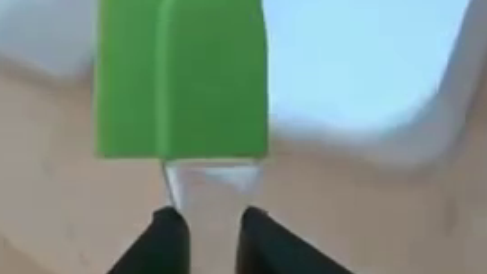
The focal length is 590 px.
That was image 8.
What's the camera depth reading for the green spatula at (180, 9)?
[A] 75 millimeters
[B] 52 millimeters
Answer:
A
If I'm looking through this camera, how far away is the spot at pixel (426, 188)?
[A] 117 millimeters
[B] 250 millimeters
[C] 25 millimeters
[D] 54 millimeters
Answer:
B
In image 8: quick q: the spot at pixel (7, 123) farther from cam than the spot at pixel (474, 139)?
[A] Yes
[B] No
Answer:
A
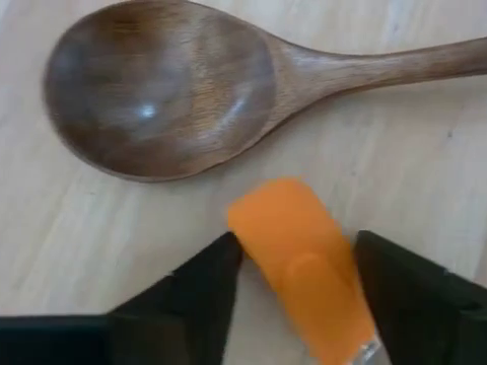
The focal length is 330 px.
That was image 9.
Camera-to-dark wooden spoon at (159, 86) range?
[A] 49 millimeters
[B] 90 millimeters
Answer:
B
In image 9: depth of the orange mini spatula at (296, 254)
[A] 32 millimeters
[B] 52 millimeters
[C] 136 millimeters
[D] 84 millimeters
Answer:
D
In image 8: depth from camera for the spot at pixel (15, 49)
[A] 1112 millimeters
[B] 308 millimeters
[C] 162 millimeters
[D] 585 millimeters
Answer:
B
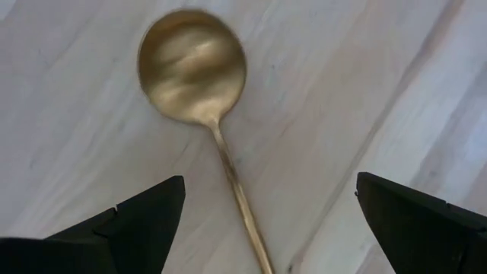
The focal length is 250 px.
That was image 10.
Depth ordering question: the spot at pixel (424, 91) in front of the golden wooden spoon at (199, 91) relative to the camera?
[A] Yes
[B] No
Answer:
B
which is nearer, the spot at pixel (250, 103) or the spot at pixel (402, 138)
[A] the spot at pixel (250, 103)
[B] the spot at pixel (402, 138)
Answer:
A
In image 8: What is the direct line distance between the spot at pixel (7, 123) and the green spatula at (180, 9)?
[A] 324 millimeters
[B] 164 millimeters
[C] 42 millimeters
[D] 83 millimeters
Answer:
A
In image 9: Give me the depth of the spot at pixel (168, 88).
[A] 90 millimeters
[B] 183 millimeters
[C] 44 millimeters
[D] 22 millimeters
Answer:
A
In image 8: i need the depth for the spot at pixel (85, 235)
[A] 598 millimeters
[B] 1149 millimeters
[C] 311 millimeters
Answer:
C
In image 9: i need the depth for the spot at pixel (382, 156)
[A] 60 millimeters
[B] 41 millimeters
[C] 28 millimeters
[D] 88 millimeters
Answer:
D
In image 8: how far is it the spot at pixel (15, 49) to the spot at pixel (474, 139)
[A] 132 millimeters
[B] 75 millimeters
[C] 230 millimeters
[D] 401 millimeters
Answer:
C
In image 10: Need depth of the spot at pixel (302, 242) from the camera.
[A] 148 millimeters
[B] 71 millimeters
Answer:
A
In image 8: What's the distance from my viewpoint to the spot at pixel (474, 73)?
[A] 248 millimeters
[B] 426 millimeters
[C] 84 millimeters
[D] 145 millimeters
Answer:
A
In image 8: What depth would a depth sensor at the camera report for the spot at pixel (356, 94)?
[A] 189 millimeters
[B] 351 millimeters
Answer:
A
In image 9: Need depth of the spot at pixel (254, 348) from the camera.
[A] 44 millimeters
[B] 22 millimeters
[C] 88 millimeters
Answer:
C
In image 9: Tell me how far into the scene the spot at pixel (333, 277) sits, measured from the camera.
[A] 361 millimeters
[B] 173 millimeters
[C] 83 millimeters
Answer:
C
